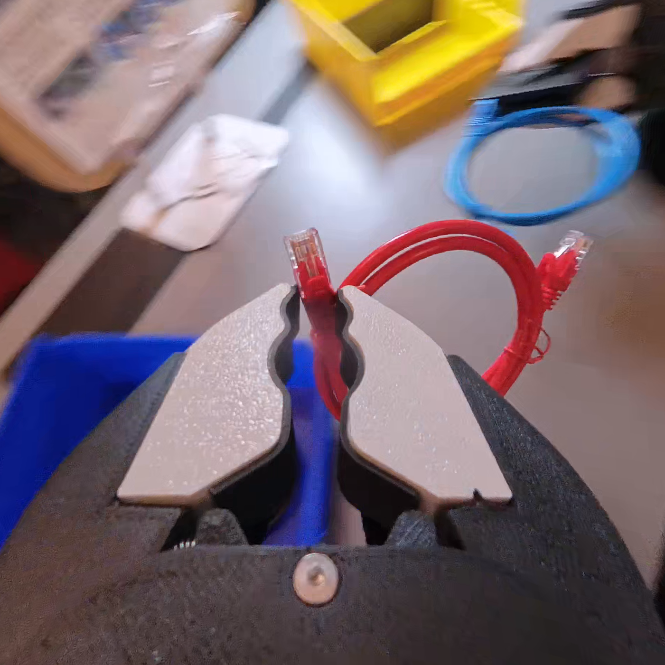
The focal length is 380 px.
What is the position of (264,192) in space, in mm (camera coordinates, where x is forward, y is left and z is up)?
(521, 96, 197)

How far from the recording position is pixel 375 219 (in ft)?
1.547

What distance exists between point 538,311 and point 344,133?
1.497 feet

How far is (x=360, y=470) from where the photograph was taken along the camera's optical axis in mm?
72

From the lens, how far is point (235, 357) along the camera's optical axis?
9.3 cm

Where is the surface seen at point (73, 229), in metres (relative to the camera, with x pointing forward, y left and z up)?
(1.612, 1.137, 0.456)

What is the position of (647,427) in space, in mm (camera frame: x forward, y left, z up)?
(344, -270, -81)

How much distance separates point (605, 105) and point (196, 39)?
0.411 m

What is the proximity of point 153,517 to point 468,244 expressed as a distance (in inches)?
6.03

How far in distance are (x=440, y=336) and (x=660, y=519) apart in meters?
0.223

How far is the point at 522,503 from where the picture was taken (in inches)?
2.58

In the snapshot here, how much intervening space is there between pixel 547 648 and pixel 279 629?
1.22 inches

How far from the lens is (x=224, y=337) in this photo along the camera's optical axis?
10.0 centimetres

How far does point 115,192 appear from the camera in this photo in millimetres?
573

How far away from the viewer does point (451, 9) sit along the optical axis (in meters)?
0.553

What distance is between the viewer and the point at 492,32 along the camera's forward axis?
20.10 inches

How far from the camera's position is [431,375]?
91mm
